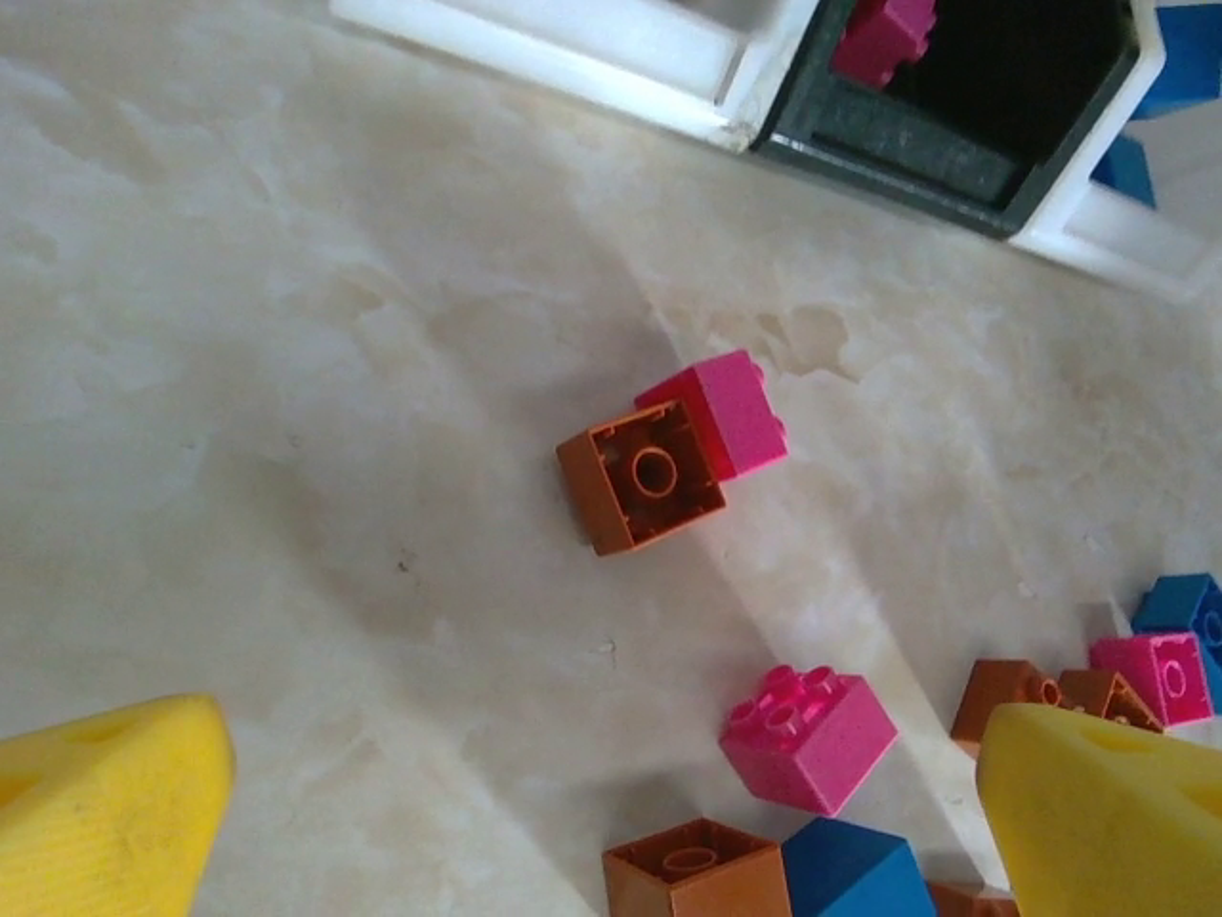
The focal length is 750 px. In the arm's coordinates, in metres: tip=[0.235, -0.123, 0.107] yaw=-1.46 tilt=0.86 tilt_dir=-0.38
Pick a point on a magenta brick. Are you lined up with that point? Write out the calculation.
Magenta brick: pixel (1159, 663)
Going straight down, the gripper lands at: (407, 710)
Error right in the image ~ 0.272 m
Error up in the image ~ 0.013 m
Image right, in the arm's axes = (cos(yaw), sin(yaw)) = (cos(-1.46), sin(-1.46)) = (0.111, -0.994)
Image up, in the arm's axes = (-sin(yaw), cos(yaw)) = (0.994, 0.111)
Move = error right * image right + error up * image up = 0.272 * (0.111, -0.994) + 0.013 * (0.994, 0.111) = (0.043, -0.269) m
Target = tip + move = (0.235, -0.123) + (0.043, -0.269) = (0.278, -0.392) m
Length of the move = sqrt(0.043**2 + (-0.269)**2) = 0.272 m
Lined up (within 0.02 m)? 0.272 >= 0.02, so no
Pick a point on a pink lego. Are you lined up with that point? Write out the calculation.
Pink lego: pixel (804, 744)
Going straight down, the gripper lands at: (407, 710)
Error right in the image ~ 0.090 m
Error up in the image ~ -0.008 m
Image right, in the arm's axes = (cos(yaw), sin(yaw)) = (cos(-1.46), sin(-1.46)) = (0.111, -0.994)
Image up, in the arm's axes = (-sin(yaw), cos(yaw)) = (0.994, 0.111)
Move = error right * image right + error up * image up = 0.090 * (0.111, -0.994) + (-0.008) * (0.994, 0.111) = (0.002, -0.090) m
Target = tip + move = (0.235, -0.123) + (0.002, -0.090) = (0.237, -0.213) m
Length of the move = sqrt(0.002**2 + (-0.090)**2) = 0.090 m
Lined up (within 0.02 m)? 0.090 >= 0.02, so no
